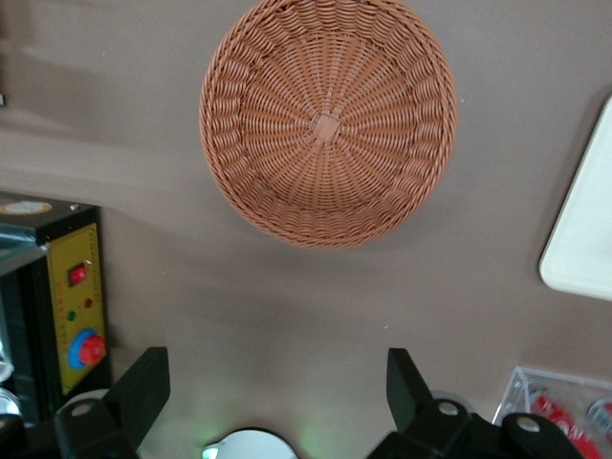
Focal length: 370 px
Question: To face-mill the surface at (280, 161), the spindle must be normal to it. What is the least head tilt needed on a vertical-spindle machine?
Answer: 5°

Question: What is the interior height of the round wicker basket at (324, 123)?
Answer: 4.9 cm

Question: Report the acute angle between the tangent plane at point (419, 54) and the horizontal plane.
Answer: 51°

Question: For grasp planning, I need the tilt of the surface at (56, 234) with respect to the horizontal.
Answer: 88°

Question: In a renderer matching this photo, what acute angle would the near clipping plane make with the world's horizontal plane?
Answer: 19°

